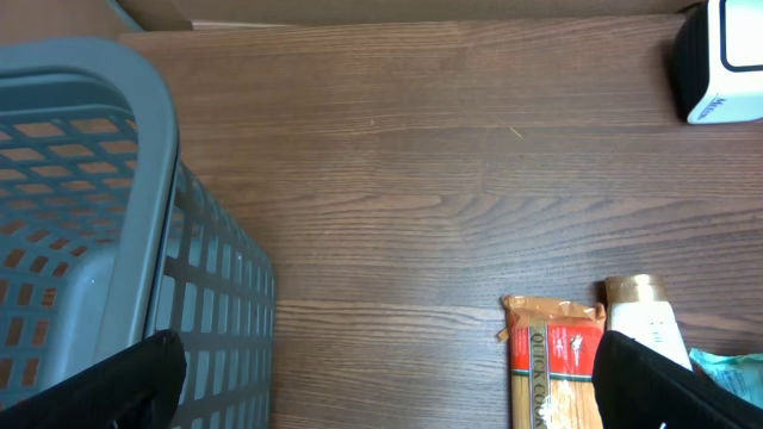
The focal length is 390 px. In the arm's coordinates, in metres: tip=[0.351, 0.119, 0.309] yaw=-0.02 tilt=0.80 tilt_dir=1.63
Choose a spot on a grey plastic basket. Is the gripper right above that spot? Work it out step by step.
Grey plastic basket: pixel (131, 260)
Going straight down, the gripper lands at: (407, 354)
Offset right in the picture ~ -0.100 m
Offset up in the picture ~ 0.033 m
Picture right, in the arm's axes = (cos(yaw), sin(yaw)) = (cos(-0.02), sin(-0.02)) = (1.000, -0.020)
Picture up, in the arm's axes = (-sin(yaw), cos(yaw)) = (0.020, 1.000)
Move = offset right * picture right + offset up * picture up = -0.100 * (1.000, -0.020) + 0.033 * (0.020, 1.000) = (-0.099, 0.035) m
Goal = tip + move = (0.351, 0.119) + (-0.099, 0.035) = (0.252, 0.154) m
Distance to move = sqrt((-0.099)**2 + 0.035**2) = 0.105 m
Lined up (within 0.02 m)? 0.105 >= 0.02, so no
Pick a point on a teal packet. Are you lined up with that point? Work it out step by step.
Teal packet: pixel (734, 371)
Going straight down, the gripper lands at: (407, 354)
Offset right in the picture ~ 0.284 m
Offset up in the picture ~ -0.013 m
Picture right, in the arm's axes = (cos(yaw), sin(yaw)) = (cos(-0.02), sin(-0.02)) = (1.000, -0.020)
Picture up, in the arm's axes = (-sin(yaw), cos(yaw)) = (0.020, 1.000)
Move = offset right * picture right + offset up * picture up = 0.284 * (1.000, -0.020) + (-0.013) * (0.020, 1.000) = (0.284, -0.019) m
Goal = tip + move = (0.351, 0.119) + (0.284, -0.019) = (0.635, 0.100) m
Distance to move = sqrt(0.284**2 + (-0.019)**2) = 0.285 m
Lined up (within 0.02 m)? 0.285 >= 0.02, so no
